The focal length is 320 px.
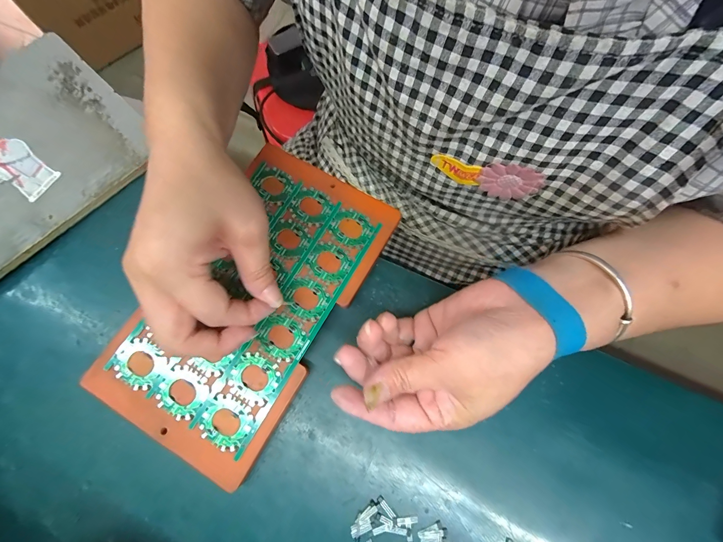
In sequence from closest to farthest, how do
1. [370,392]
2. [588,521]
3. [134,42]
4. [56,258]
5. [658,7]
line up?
[658,7] → [370,392] → [588,521] → [56,258] → [134,42]

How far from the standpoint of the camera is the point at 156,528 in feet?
0.710

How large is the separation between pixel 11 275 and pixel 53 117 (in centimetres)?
15.3

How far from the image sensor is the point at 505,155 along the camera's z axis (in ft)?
0.620

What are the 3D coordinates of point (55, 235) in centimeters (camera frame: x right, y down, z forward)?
(-26.1, -3.0, 26.9)

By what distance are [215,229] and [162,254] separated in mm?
29

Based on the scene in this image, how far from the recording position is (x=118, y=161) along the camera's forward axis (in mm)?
286

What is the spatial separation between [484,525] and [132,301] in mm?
318

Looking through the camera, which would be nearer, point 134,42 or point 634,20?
point 634,20

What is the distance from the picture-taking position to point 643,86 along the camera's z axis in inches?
5.44

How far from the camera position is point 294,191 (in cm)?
26.9

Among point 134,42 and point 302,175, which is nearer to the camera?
point 302,175

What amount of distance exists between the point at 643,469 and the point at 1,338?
0.495 metres

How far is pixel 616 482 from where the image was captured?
226mm

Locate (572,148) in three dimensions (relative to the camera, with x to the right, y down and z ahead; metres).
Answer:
(0.114, -0.066, 0.170)

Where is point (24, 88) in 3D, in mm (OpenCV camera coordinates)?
(-322, -175, 301)

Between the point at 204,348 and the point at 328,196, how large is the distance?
0.152m

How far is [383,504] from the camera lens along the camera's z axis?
0.221 m

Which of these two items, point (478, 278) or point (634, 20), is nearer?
point (634, 20)

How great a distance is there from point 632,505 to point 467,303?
0.188 meters

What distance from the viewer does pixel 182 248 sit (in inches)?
6.24

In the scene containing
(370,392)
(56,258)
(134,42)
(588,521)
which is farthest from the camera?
(134,42)

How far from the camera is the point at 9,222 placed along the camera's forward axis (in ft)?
0.868
